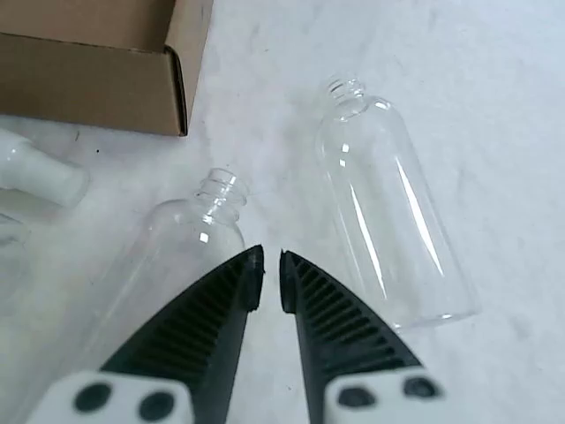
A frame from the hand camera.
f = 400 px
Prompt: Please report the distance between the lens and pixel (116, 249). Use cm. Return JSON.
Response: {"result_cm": 16.8}

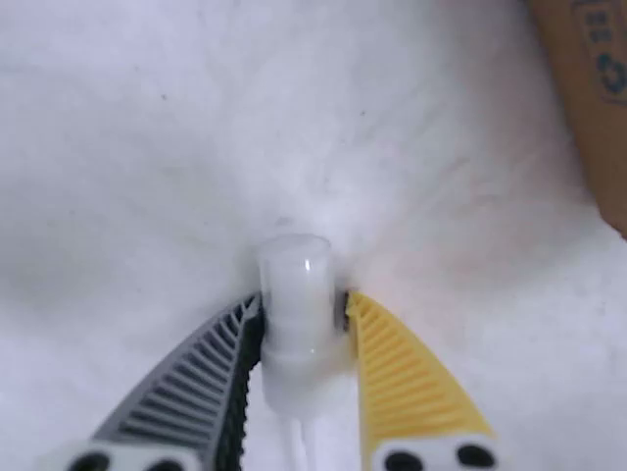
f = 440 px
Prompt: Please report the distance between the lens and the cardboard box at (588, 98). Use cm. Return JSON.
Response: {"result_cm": 9.4}

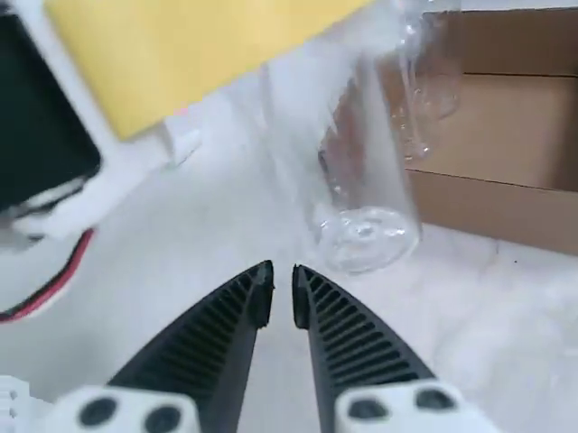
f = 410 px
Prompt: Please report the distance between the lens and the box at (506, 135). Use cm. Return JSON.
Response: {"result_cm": 27.6}

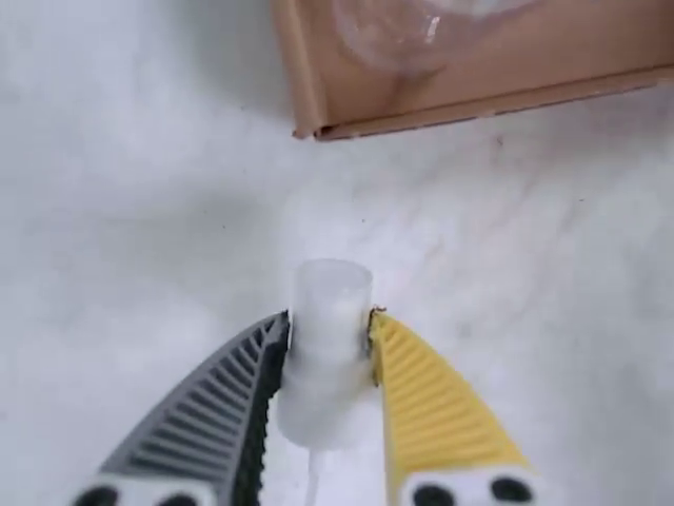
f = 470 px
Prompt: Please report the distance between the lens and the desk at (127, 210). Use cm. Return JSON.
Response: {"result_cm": 15.5}

